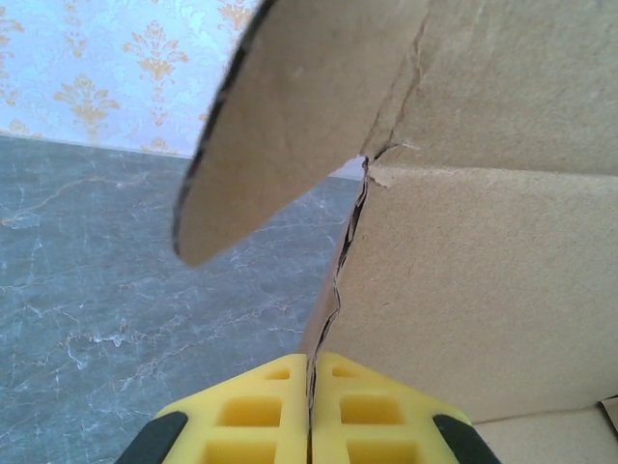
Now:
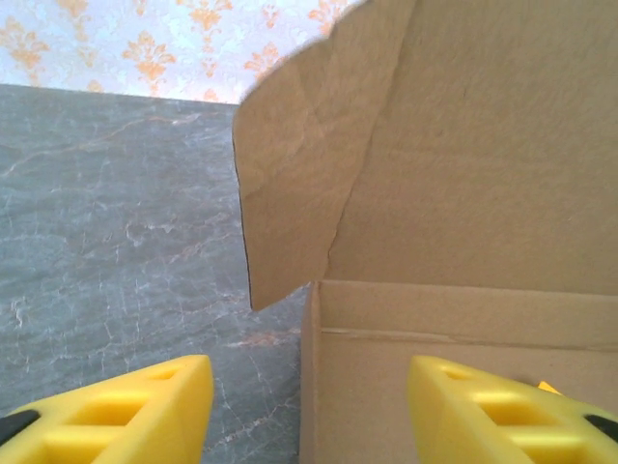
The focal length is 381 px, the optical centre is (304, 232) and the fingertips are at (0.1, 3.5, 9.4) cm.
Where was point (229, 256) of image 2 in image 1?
[188, 375]
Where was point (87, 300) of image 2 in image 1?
[21, 455]
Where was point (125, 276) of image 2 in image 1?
[68, 415]
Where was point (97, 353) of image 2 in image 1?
out of view
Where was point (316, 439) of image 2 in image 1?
out of view
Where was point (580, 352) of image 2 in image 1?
out of view
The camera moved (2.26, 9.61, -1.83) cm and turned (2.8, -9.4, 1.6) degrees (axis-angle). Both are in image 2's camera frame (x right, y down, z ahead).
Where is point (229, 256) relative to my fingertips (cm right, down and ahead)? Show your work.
Match in image 1: (188, 375)
Lens distortion: small
With the camera's turn undone = (188, 375) rotated by (-2.8, 9.4, -1.6) degrees = (256, 394)
Shift in y = 394 - 256 = 138 px
Pixels from centre = 394 - 232 = 162 px
Depth = (focal length * move down - pixels from centre * move ahead) / shift = (381 * 9.61 - 162 * (-1.83)) / 138 = (3661.41 - (-296.46)) / 138 = 3957.87 / 138 = 28.7 cm
Right of the camera = (x - centre x) * depth / focal length = (229 - 304) * 28.7 / 381 = -5.6 cm
Down from the camera = (y - centre y) * depth / focal length = (256 - 232) * 28.7 / 381 = 1.8 cm
Offset = (right, down, depth) - fingertips = (-5.6, 1.8, 28.7) - (0.1, 3.5, 9.4) = (-5.7, -1.7, 19.3) cm
Between the fingers? no
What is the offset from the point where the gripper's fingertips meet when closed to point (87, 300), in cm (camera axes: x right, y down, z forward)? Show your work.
Match in image 1: (21, 455)
Lens distortion: small
With the camera's turn undone = (21, 455) rotated by (-2.8, 9.4, -1.6) degrees = (108, 464)
Shift in y = 464 - 300 = 164 px
Pixels from centre = 464 - 232 = 232 px
Depth = (focal length * move down - pixels from centre * move ahead) / shift = (381 * 9.61 - 232 * (-1.83)) / 164 = (3661.41 - (-424.56)) / 164 = 4085.97 / 164 = 24.9 cm
Right of the camera = (x - centre x) * depth / focal length = (87 - 304) * 24.9 / 381 = -14.2 cm
Down from the camera = (y - centre y) * depth / focal length = (300 - 232) * 24.9 / 381 = 4.4 cm
Offset = (right, down, depth) - fingertips = (-14.2, 4.4, 24.9) - (0.1, 3.5, 9.4) = (-14.3, 0.9, 15.5) cm
Between the fingers? no
